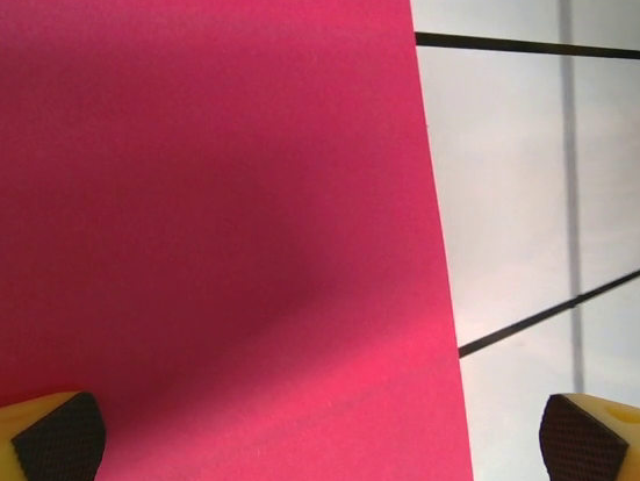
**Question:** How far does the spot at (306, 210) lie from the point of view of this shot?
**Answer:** 11.8 cm

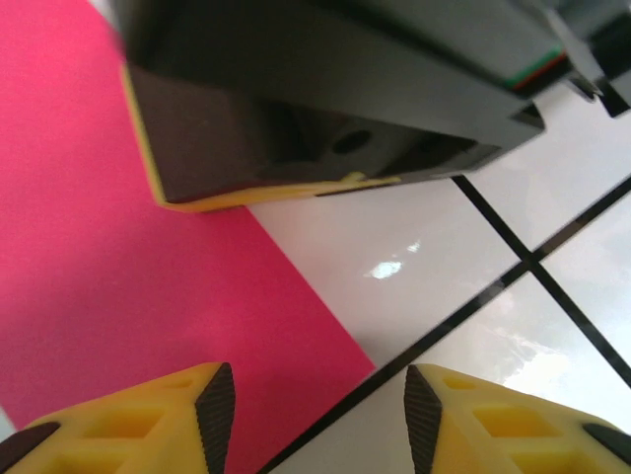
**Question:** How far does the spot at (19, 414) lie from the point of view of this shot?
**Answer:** 11.5 cm

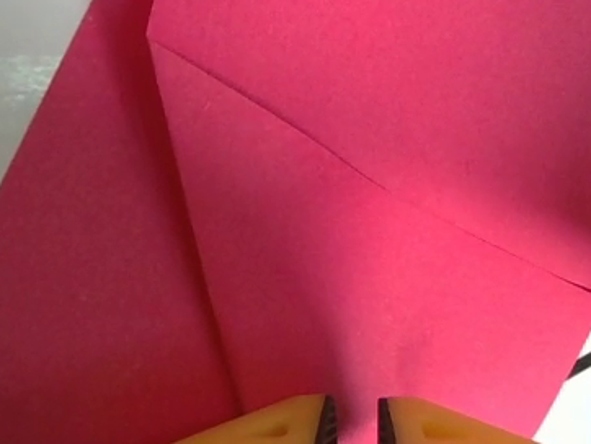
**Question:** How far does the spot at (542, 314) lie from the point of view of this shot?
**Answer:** 11.6 cm

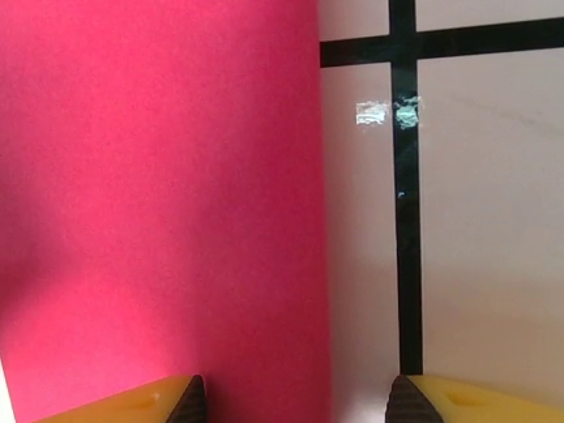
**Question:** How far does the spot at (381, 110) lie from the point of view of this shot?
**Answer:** 7.9 cm

